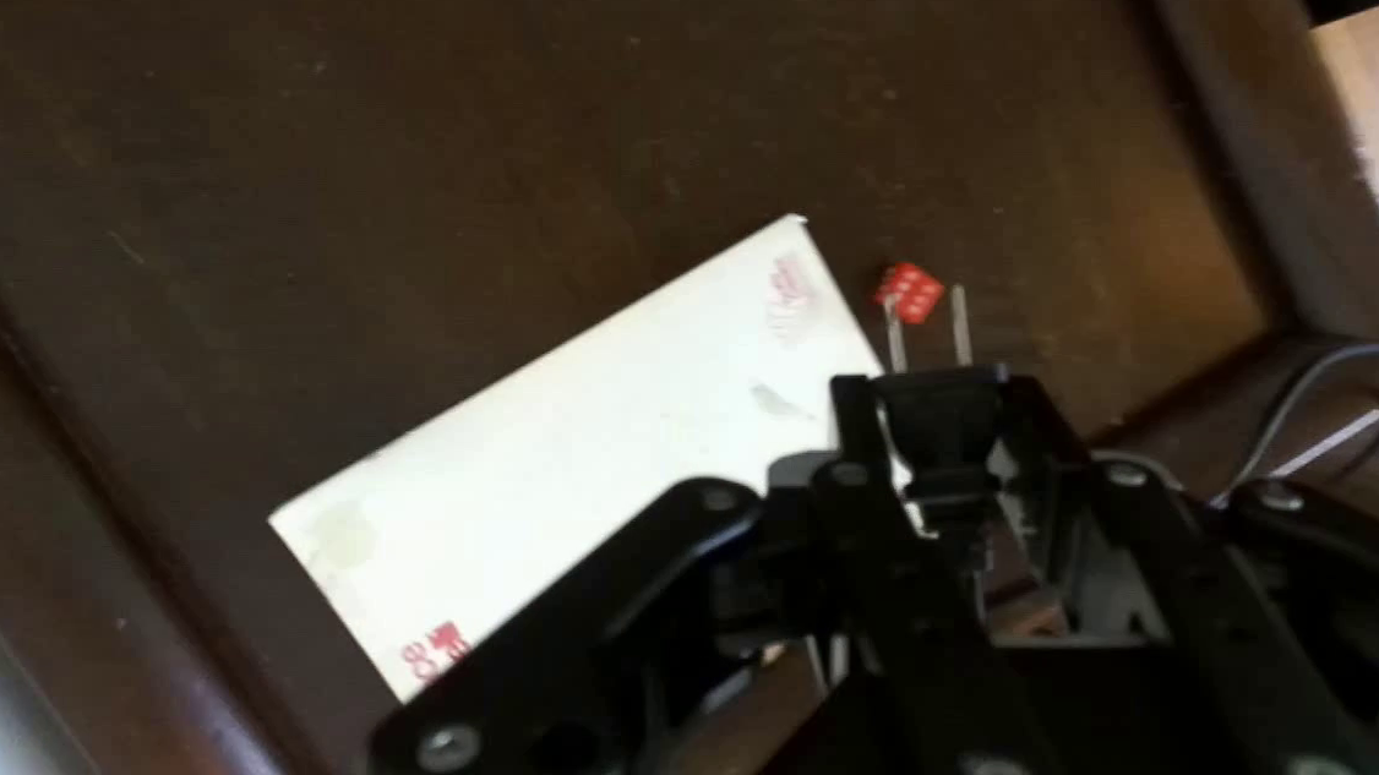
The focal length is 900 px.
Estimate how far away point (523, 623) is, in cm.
9.6
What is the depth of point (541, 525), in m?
0.29
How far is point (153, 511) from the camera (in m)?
0.28
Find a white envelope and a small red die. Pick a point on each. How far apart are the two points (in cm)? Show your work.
White envelope: at (611, 420), depth ≈ 28.8 cm
Small red die: at (913, 292), depth ≈ 28.7 cm
Difference across the image ≈ 10.5 cm
Depth difference = 28.8 - 28.7 = 0.1 cm
Distance = √(difference across the image² + depth difference²) = √(10.5² + 0.1²) = 10.5 cm
